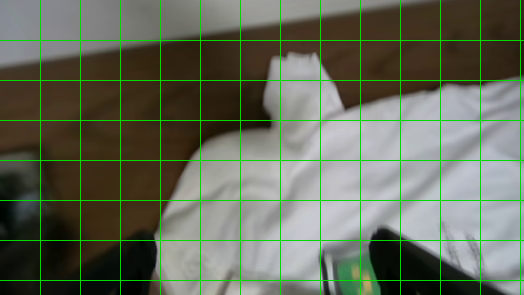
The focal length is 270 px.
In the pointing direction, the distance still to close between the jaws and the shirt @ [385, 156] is 9.1 in.
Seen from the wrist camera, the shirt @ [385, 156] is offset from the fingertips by 6.2 in to the right.
